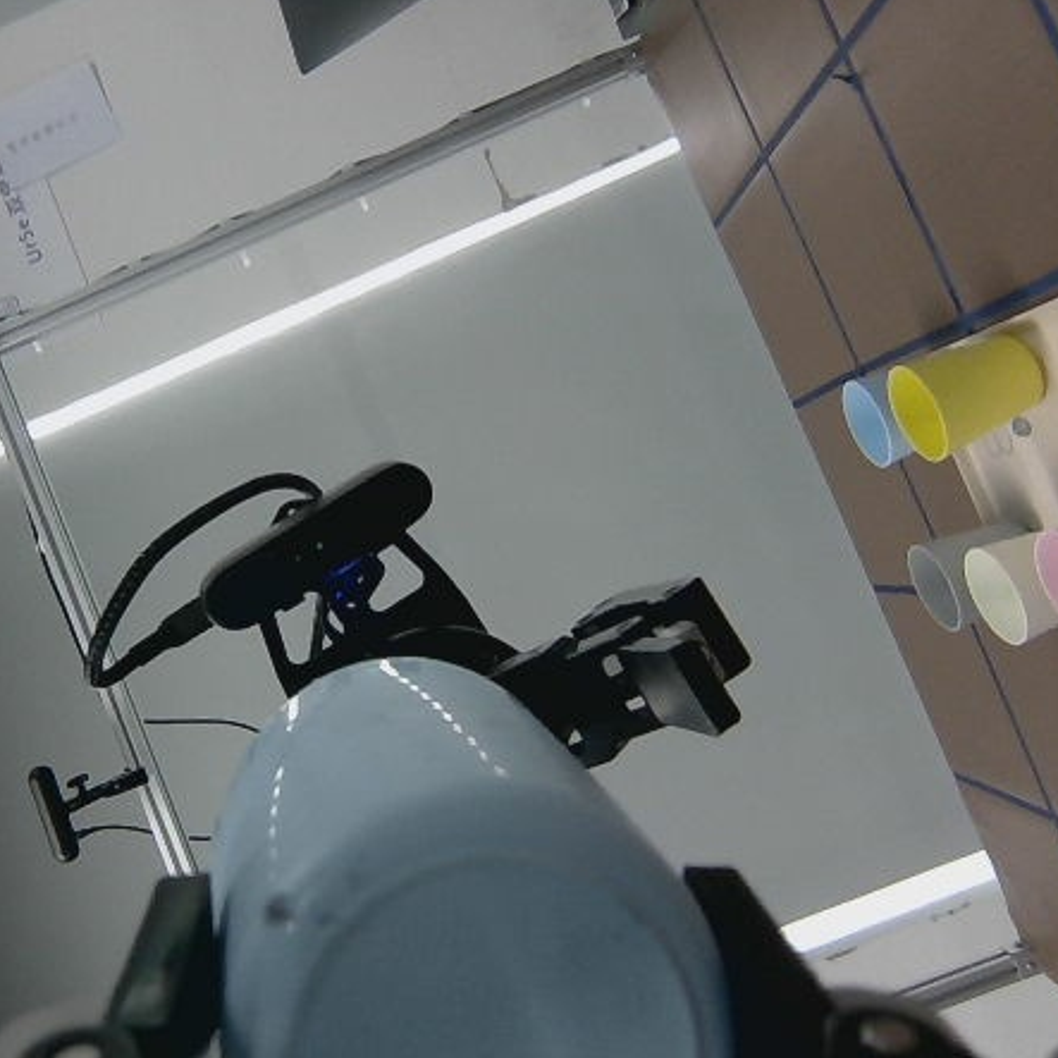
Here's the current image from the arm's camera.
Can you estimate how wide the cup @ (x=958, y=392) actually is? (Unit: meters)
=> 0.066
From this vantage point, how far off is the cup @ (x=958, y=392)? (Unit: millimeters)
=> 796
